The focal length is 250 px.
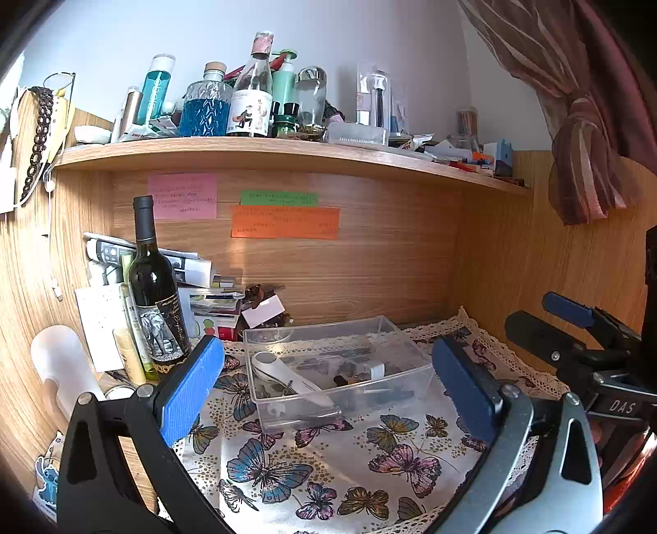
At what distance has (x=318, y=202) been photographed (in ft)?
1.524

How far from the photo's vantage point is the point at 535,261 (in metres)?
0.346

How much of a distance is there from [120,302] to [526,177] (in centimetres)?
72.6

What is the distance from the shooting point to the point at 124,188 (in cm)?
34.7

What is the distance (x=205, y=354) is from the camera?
91 millimetres

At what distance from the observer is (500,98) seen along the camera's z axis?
1.302 feet

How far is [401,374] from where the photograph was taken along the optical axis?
300 millimetres

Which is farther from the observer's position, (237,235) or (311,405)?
(237,235)

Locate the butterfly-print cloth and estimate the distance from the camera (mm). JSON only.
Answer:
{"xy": [312, 464], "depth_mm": 223}

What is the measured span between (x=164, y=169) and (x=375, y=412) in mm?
525

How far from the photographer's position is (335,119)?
343mm

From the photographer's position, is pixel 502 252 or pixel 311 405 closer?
pixel 311 405

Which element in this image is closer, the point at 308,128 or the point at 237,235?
the point at 308,128

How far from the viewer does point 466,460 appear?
212 mm

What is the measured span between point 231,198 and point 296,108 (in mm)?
201

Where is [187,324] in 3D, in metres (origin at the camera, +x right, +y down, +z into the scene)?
(-0.212, 0.089, 0.331)

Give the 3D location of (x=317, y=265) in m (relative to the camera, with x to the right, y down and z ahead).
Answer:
(-0.021, -0.001, 0.503)

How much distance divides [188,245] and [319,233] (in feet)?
0.837
